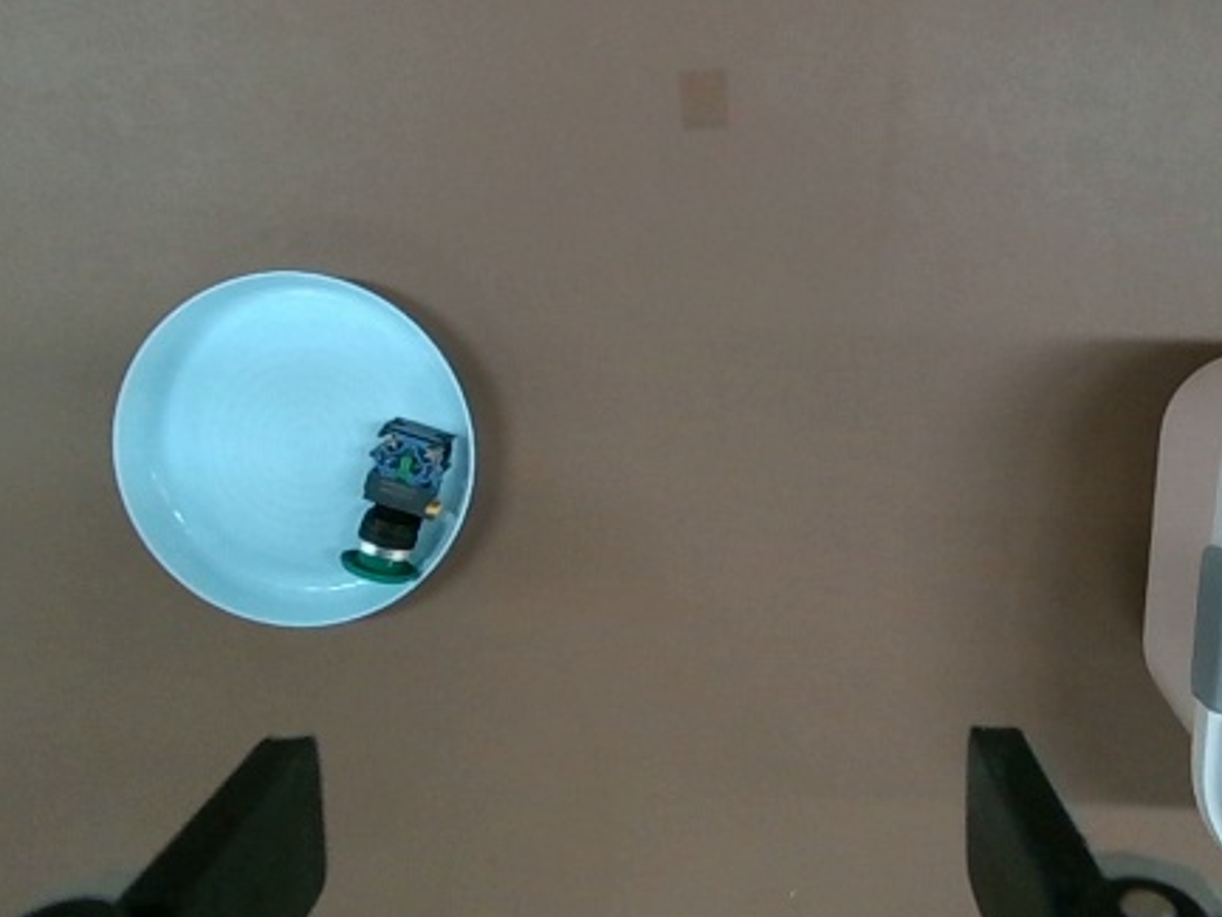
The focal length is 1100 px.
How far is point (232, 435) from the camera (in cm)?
57.2
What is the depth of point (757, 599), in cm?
58.5
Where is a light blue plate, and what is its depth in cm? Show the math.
Location: (263, 387)
Opposite edges: (114, 448), (472, 448)
Size in pixels = 472 - 114 = 358 px
True size: about 18.4 cm
Distance = focal length * true size / size in pixels = 1100 * 18.4 / 358 = 56.5 cm
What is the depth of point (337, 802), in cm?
59.8
